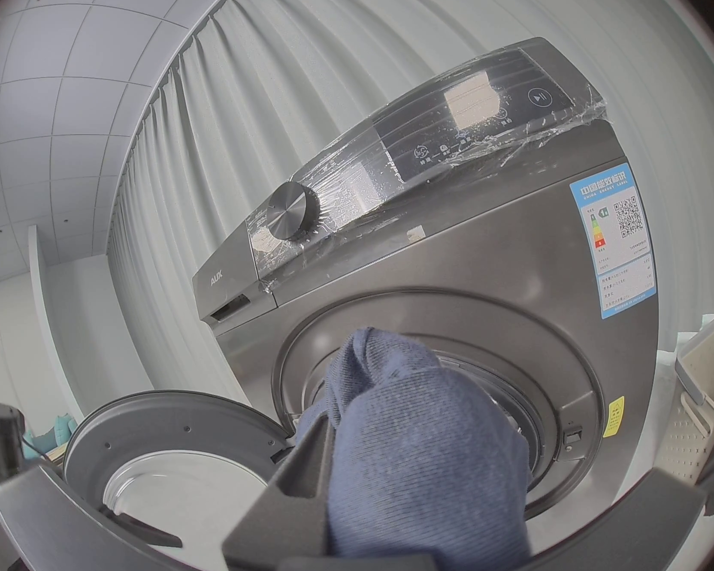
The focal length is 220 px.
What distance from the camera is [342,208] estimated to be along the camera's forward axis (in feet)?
0.635

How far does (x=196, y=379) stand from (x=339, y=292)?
79.91 inches

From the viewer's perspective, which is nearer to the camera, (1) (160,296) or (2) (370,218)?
(2) (370,218)

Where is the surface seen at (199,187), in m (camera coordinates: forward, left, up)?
(1.035, 0.883, 0.573)

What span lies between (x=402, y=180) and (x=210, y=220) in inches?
48.59

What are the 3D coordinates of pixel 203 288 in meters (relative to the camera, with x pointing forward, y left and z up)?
(0.335, 0.266, -0.003)

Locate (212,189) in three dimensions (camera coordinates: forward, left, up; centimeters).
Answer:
(97.9, 74.5, 51.1)

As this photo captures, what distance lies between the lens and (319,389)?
0.279 meters

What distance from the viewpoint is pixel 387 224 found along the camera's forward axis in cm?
18.4

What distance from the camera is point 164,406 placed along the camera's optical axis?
0.708 feet

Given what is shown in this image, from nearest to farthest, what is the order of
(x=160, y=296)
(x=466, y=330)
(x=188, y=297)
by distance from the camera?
(x=466, y=330) → (x=188, y=297) → (x=160, y=296)

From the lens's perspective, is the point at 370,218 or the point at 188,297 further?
the point at 188,297

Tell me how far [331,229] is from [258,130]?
0.951m

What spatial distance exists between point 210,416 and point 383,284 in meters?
0.301

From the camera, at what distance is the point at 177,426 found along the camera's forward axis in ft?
0.712

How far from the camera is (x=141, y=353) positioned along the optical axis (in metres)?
2.025

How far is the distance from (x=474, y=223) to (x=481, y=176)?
0.036 meters

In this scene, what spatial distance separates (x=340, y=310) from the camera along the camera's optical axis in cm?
23.5

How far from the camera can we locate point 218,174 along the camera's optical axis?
0.950 metres

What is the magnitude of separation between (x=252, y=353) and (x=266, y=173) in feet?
2.686

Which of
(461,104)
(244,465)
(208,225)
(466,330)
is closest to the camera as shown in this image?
(461,104)

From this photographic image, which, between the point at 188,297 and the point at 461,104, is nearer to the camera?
the point at 461,104

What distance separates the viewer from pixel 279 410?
13.22 inches
